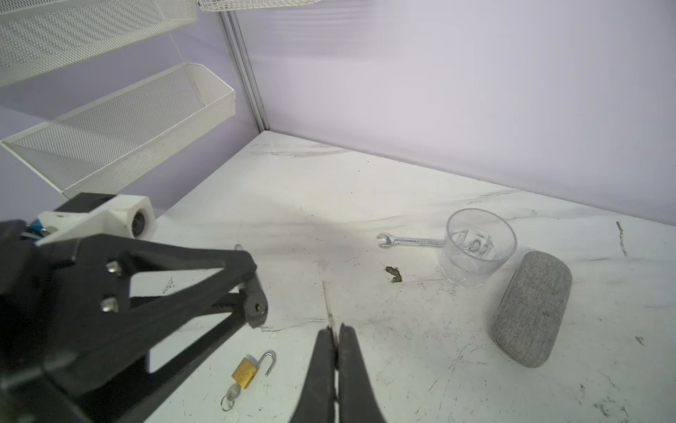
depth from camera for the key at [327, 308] I'd estimate 34.7 centimetres.
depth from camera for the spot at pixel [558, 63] I'd estimate 35.3 centimetres.
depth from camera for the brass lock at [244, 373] I'd estimate 31.0 centimetres.
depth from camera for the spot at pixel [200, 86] I'd estimate 54.3 centimetres.
